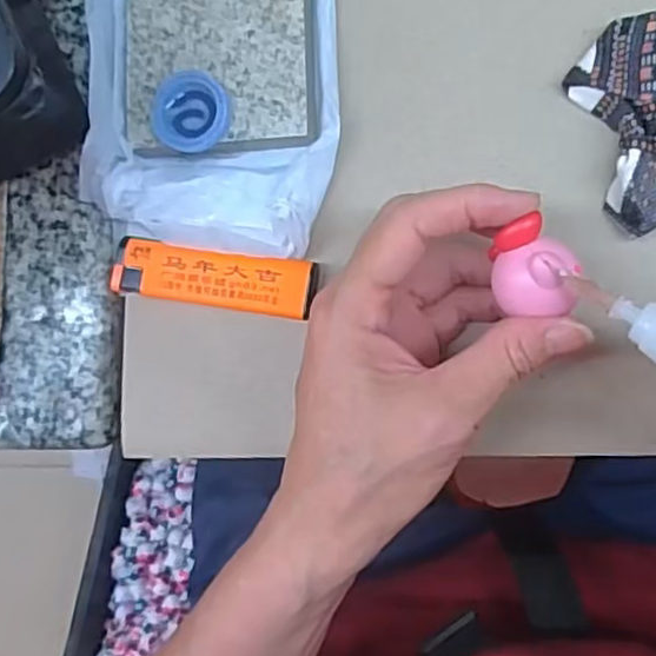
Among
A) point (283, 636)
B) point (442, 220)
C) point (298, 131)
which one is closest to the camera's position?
point (442, 220)

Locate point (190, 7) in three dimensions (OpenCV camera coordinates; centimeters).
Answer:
(-5.5, -12.9, 30.1)

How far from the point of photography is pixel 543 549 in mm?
354

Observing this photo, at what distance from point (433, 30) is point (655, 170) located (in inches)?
4.10

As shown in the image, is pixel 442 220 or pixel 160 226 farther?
pixel 160 226

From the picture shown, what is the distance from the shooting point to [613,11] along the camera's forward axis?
28.3 cm

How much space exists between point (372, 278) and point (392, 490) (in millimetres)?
66

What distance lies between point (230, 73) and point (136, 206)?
6.5 centimetres

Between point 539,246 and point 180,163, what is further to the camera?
point 180,163

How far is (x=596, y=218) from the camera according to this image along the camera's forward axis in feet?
0.936

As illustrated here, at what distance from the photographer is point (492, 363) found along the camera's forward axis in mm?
241

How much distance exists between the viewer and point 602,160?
284 millimetres

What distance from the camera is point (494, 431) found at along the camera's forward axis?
288 millimetres

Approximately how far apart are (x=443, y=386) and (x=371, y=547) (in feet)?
0.189

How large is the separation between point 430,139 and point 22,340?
187mm

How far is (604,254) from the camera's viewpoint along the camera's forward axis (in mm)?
286

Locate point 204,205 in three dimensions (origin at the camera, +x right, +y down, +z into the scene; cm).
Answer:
(-5.0, -5.0, 30.9)

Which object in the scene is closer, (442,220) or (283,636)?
(442,220)

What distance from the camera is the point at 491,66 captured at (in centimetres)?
29.5

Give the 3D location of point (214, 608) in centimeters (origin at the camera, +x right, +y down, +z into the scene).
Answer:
(-3.8, 9.4, 27.2)

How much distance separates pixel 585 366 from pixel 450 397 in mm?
74

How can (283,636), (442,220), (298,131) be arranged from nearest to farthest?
(442,220)
(283,636)
(298,131)

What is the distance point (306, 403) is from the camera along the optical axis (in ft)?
0.828
